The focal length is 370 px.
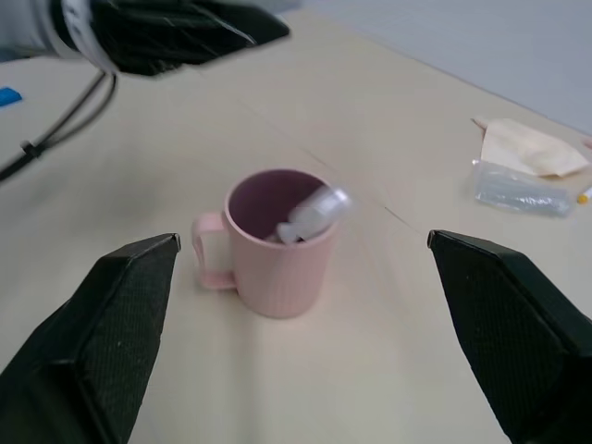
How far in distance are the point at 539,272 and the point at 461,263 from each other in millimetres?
18

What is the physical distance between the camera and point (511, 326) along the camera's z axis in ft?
0.22

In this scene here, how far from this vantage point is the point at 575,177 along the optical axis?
46.0 cm

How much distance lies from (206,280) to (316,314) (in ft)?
0.31

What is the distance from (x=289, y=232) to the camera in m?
0.24

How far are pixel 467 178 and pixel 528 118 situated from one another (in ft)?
0.72

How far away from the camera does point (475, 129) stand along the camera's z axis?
1.763ft

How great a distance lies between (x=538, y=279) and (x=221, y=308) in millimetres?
263

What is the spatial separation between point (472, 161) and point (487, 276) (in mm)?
456

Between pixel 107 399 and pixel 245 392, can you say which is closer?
pixel 107 399

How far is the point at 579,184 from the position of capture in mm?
449

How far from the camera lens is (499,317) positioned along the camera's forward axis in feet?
0.23

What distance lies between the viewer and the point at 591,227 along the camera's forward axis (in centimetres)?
39.4

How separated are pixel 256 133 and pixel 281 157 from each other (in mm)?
64

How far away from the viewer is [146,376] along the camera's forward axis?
7.7 centimetres

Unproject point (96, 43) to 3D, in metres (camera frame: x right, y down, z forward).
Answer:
(-0.111, -0.102, 0.207)

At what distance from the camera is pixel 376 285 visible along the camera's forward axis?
32.6cm

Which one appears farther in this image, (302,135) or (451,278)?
(302,135)

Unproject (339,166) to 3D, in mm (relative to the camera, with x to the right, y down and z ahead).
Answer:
(60, -68, 457)

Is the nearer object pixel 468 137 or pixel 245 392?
pixel 245 392

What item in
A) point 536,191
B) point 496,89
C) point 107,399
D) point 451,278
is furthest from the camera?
point 496,89

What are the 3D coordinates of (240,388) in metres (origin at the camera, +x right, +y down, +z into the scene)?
(-0.036, 0.119, 0.258)

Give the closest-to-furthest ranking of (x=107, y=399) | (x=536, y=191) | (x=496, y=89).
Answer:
(x=107, y=399) → (x=536, y=191) → (x=496, y=89)
